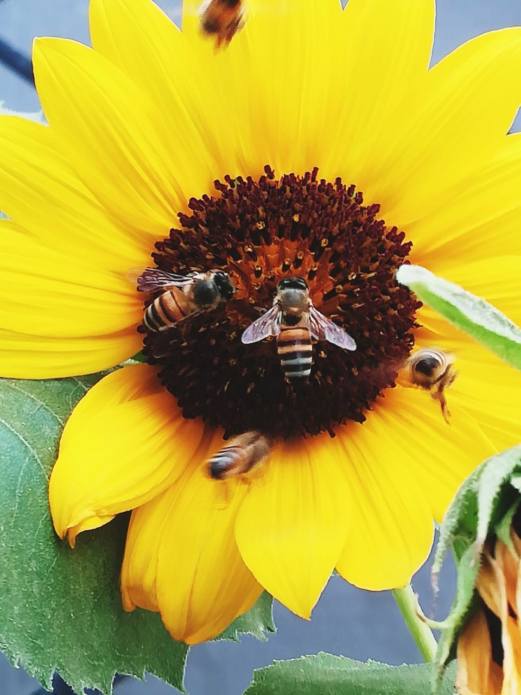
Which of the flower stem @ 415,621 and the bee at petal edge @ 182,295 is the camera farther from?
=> The flower stem.
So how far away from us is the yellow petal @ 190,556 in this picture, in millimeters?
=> 195 mm.
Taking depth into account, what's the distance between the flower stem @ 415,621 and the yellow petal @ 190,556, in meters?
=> 0.053 m.
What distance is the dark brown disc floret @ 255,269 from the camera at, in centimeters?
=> 20.2 cm.
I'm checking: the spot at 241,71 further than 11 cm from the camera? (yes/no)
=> Yes.
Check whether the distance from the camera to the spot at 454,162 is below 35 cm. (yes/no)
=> Yes.
